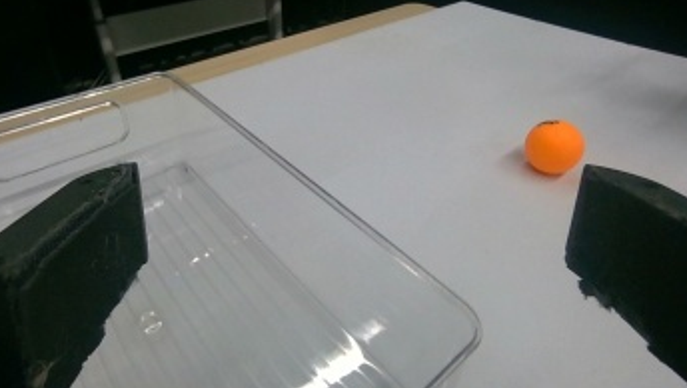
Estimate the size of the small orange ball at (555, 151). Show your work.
Actual size ≈ 4.0 cm
Edges: (555, 121), (555, 175)
Apparent size = 175 − 121 = 54 px
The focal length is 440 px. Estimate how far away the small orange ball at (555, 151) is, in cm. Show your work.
Distance from the camera = focal length × actual size ÷ apparent size = 440 × 4.0 ÷ 54 = 32.6 cm
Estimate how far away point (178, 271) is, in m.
0.256
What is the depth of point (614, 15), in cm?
65.8
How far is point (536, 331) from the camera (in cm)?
22.7
